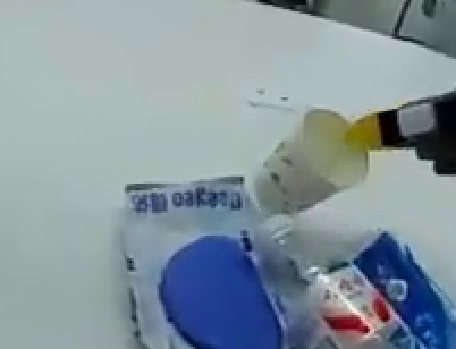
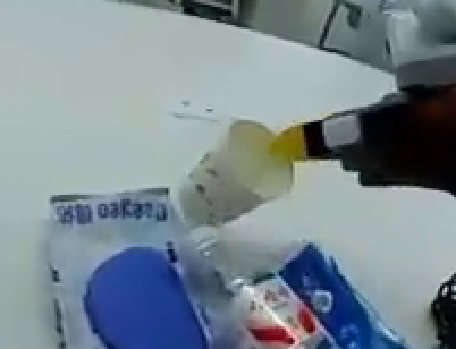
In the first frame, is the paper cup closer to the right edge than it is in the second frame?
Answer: yes
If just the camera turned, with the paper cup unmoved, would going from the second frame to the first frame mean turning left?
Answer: yes
